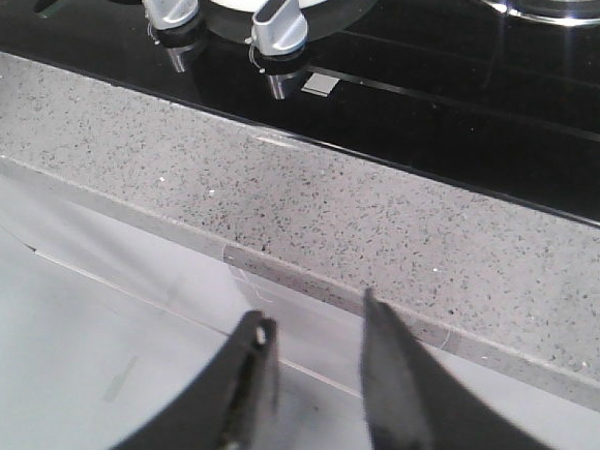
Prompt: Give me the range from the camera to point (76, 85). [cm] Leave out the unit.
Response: 39.6

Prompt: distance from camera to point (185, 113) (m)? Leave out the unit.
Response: 0.366

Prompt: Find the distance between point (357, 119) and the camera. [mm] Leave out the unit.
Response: 338

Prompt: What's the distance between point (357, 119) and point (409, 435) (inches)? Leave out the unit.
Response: 11.3

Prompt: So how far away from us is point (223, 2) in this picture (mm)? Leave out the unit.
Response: 389

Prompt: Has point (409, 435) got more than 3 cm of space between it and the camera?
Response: Yep

